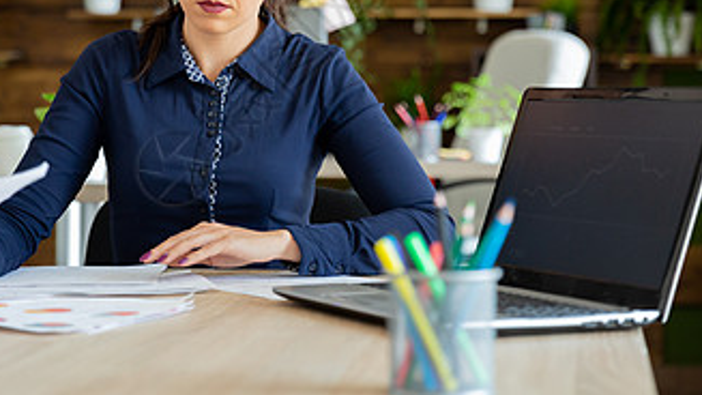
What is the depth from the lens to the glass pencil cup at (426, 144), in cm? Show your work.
Edge pixels: (428, 120), (428, 163)
Real span across the line of sight: about 12.1 cm
Span in pixels = 163 - 120 = 43 px
Focal length: about 1280 px
Depth = focal length * real span / span in pixels = 1280 * 12.1 / 43 = 360.2 cm
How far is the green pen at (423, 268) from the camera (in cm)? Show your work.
Edge pixels: (408, 234), (445, 296)
Real span across the line of sight: about 5.3 cm
Span in pixels = sqrt((445 - 408)^2 + (296 - 234)^2) = 72 px
Depth = focal length * real span / span in pixels = 1280 * 5.3 / 72 = 94.2 cm
